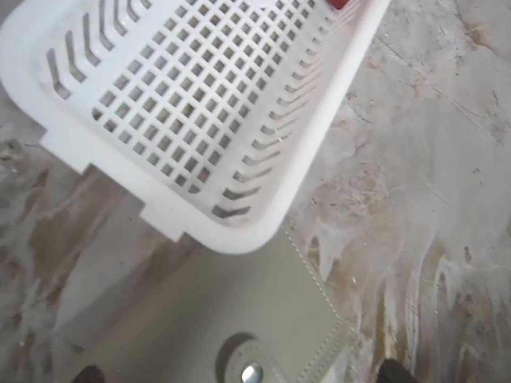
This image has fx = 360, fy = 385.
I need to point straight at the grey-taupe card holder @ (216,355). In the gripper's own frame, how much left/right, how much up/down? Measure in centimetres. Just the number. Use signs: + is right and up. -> [-1.0, -3.5]
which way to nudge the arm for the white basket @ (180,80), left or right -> left
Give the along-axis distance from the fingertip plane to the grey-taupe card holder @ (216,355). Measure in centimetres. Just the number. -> 3.5
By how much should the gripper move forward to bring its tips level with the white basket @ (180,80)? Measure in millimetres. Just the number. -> 102
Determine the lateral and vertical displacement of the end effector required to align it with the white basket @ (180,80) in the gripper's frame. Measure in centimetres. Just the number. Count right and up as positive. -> [-2.7, 5.3]
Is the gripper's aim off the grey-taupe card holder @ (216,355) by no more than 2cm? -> no
